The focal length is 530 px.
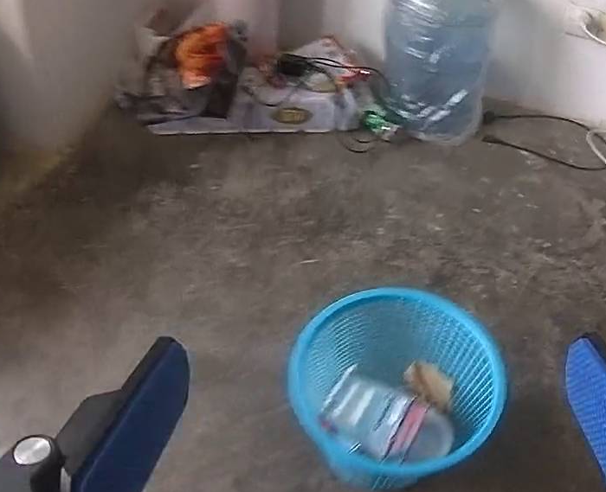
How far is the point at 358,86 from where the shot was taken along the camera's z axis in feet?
4.090

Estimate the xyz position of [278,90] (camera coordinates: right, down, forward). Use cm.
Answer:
(-6.3, -36.2, 121.1)

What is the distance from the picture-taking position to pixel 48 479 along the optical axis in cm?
7.4

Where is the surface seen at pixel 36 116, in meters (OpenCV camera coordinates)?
(-0.647, -0.291, 1.136)

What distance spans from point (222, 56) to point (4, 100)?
56.1 cm

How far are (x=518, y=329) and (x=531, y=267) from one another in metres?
0.156

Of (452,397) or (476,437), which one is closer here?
(476,437)

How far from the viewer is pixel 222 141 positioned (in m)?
1.237

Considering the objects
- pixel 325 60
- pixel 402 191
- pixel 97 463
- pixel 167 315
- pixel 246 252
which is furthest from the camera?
pixel 325 60

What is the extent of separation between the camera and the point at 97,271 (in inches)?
38.34

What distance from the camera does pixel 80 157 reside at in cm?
119.5

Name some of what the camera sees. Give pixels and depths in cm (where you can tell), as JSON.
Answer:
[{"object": "blue mesh basket", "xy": [323, 352]}, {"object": "large water jug", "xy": [436, 41]}, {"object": "collected trash", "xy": [387, 412], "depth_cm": 57.8}]

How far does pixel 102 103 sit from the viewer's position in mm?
1314

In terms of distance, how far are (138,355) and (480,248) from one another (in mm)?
676

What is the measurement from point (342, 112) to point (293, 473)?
82.3cm

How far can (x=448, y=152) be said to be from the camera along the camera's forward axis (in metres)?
1.221

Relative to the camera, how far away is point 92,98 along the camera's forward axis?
1264mm

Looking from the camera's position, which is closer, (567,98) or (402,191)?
(402,191)
